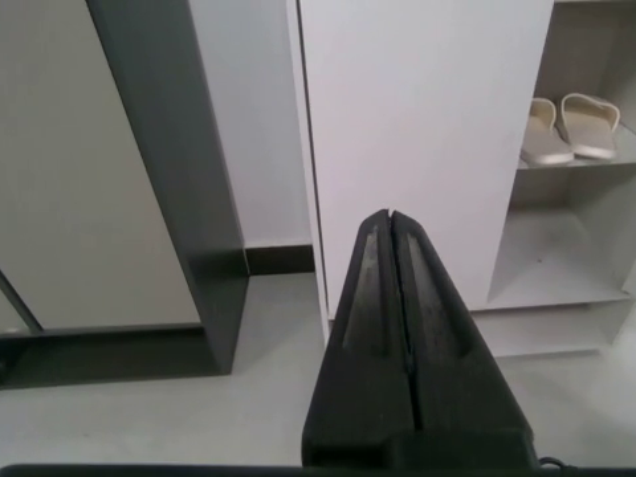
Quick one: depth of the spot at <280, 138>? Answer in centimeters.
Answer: approx. 85.1 centimeters
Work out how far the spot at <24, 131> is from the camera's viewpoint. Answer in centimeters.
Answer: approx. 52.7 centimeters
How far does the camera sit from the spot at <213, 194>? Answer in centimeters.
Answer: approx. 80.1 centimeters
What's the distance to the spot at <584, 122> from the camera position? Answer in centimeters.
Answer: approx. 69.9 centimeters
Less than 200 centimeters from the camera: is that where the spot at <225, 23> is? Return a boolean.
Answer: true
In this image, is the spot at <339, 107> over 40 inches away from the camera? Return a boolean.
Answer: false
